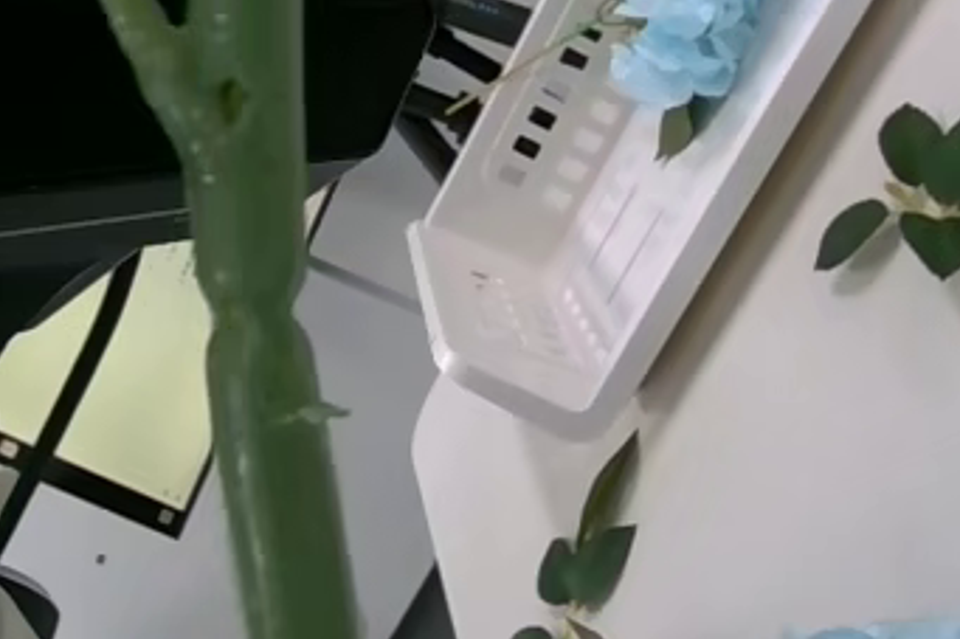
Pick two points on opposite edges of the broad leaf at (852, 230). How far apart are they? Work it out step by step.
Real size ≈ 4.2 cm
Edge pixels: (816, 267), (880, 203)
Size in the image = √((880 - 816)² + (267 - 203)²) = 91 px
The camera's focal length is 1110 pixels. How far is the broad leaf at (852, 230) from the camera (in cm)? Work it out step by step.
Depth = focal length · real size / size in the image = 1110 · 4.2 / 91 = 51.2 cm
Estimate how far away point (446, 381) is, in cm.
103.1
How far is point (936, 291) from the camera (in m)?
0.462
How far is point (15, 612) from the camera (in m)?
0.377
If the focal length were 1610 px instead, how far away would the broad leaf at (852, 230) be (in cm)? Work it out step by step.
Depth = focal length · real size / size in the image = 1610 · 4.2 / 91 = 74.3 cm
